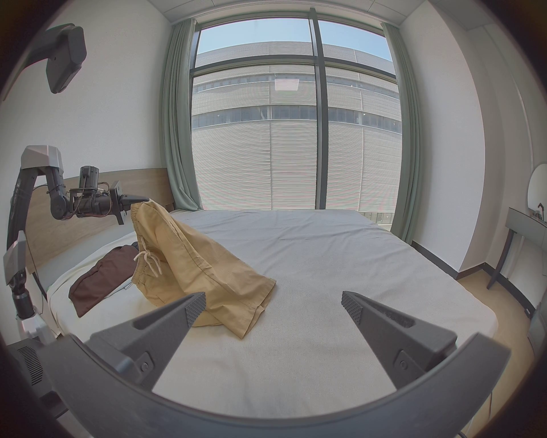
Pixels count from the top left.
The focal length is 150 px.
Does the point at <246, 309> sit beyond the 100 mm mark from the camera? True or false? True
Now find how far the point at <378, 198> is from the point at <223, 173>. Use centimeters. Around 170.8 cm
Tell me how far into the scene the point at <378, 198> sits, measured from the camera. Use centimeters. Around 140.3 cm
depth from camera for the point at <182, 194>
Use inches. Around 53.7 in
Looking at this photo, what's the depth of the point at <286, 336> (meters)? Around 0.295 m
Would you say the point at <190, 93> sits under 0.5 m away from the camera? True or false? False
